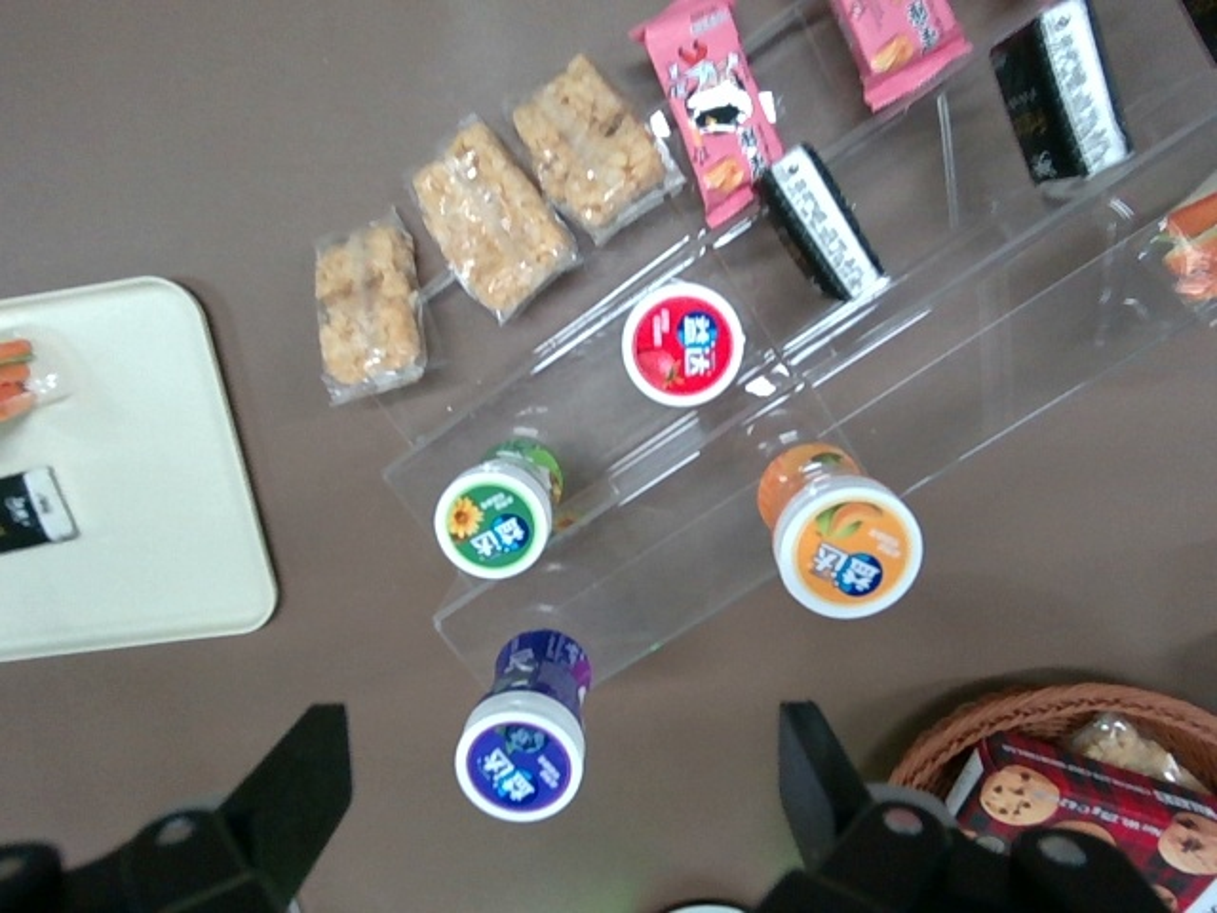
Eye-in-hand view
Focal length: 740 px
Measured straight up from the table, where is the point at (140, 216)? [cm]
0.0 centimeters

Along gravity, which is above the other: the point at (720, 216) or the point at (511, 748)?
the point at (511, 748)

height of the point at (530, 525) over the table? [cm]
16.9 centimeters

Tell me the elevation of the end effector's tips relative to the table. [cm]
36.4 centimeters

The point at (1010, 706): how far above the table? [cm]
5.3 centimeters

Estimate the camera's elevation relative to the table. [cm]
50.2 centimeters

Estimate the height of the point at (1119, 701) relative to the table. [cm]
4.9 centimeters

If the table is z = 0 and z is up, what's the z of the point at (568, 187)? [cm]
4.6 centimeters

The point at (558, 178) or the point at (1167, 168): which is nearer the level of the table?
the point at (558, 178)

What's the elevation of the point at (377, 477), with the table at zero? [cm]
0.0 centimeters

